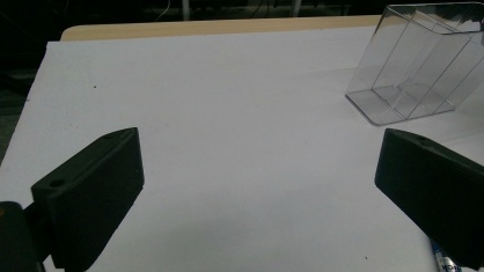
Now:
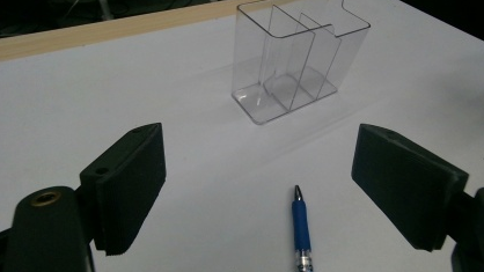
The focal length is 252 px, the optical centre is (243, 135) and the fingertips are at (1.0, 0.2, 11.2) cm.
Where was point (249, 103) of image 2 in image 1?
[365, 105]
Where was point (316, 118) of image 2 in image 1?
[433, 132]
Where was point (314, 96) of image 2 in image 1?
[431, 110]
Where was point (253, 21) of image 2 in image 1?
[411, 22]
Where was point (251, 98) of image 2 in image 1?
[367, 102]
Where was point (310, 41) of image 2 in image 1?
[463, 45]
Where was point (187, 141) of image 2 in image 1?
[305, 129]
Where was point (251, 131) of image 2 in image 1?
[368, 130]
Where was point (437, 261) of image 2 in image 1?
out of view
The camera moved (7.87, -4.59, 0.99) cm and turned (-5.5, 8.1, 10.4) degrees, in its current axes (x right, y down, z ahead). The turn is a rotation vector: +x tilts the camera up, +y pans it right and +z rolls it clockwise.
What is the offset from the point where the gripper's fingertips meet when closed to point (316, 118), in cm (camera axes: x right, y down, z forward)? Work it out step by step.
Same point in image 1: (433, 132)
Lens distortion: small
With the camera's turn undone = (433, 132) rotated by (5.5, -8.1, -10.4) degrees = (379, 80)
Parallax in x = 379 - 316 = 63 px
Pixels from centre = 379 - 243 = 136 px
Depth = (focal length * move right - pixels from centre * move ahead) / parallax = (252 * 7.87 - 136 * 0.99) / 63 = (1983.24 - 134.64) / 63 = 1848.6 / 63 = 29.3 cm
Right of the camera = (x - centre x) * depth / focal length = (316 - 243) * 29.3 / 252 = 8.5 cm
Down from the camera = (y - centre y) * depth / focal length = (118 - 135) * 29.3 / 252 = -2.0 cm
Offset = (right, down, depth) - fingertips = (8.5, -2.0, 29.3) - (1.0, 0.2, 11.2) = (7.5, -2.2, 18.1) cm
Would closing now pinch that exact spot? no
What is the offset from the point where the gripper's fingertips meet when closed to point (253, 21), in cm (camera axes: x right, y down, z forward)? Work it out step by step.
Same point in image 1: (411, 22)
Lens distortion: small
With the camera's turn undone = (411, 22) rotated by (5.5, -8.1, -10.4) degrees = (347, -24)
Parallax in x = 347 - 253 = 94 px
Pixels from centre = 347 - 243 = 104 px
Depth = (focal length * move right - pixels from centre * move ahead) / parallax = (252 * 7.87 - 104 * 0.99) / 94 = (1983.24 - 102.96) / 94 = 1880.28 / 94 = 20.0 cm
Right of the camera = (x - centre x) * depth / focal length = (253 - 243) * 20.0 / 252 = 0.8 cm
Down from the camera = (y - centre y) * depth / focal length = (21 - 135) * 20.0 / 252 = -9.0 cm
Offset = (right, down, depth) - fingertips = (0.8, -9.0, 20.0) - (1.0, 0.2, 11.2) = (-0.2, -9.2, 8.8) cm
Would closing now pinch that exact spot? no
